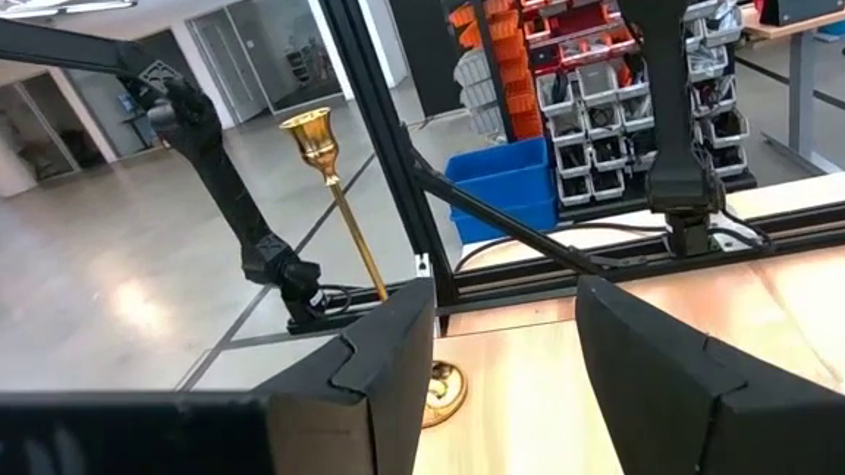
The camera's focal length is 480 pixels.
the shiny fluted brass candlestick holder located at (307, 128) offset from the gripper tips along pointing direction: 18.4 cm
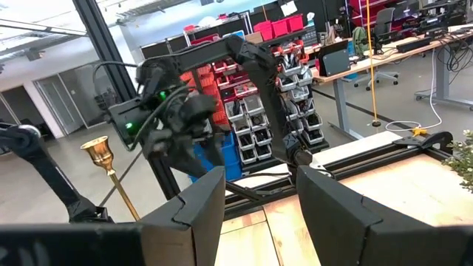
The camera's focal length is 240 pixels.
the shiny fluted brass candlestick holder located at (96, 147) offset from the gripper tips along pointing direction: 15.1 cm
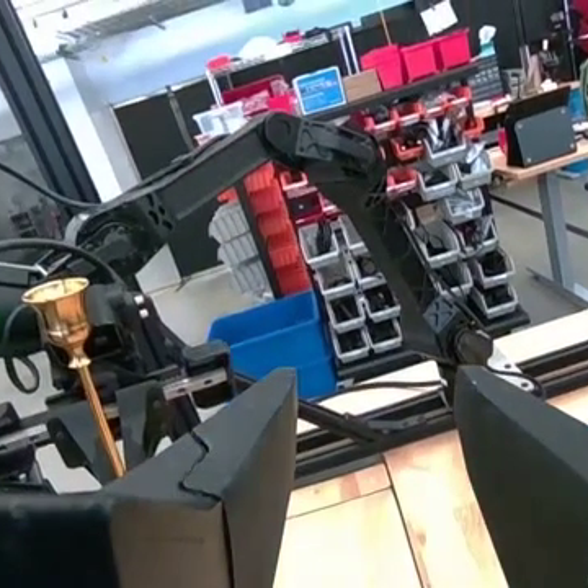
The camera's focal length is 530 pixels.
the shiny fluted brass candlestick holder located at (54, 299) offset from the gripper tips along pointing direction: 20.6 cm
